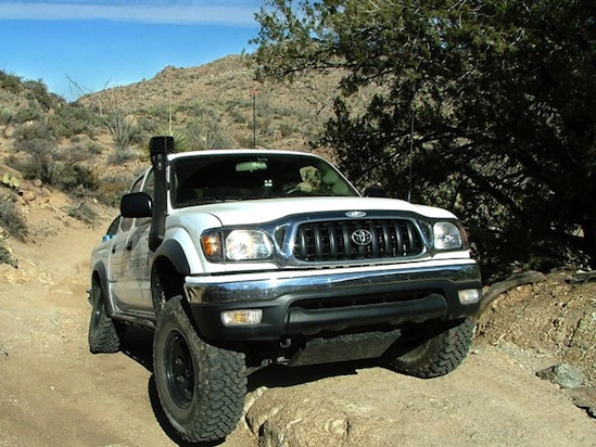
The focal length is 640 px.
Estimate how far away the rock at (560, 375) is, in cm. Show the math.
Endpoints: (543, 368), (582, 385)
Actual span ≈ 33.8 cm
Apparent span = sqrt((582 - 543)^2 + (385 - 368)^2) = 43 px
Depth = focal length * actual span / apparent span = 640 * 33.8 / 43 = 503.1 cm
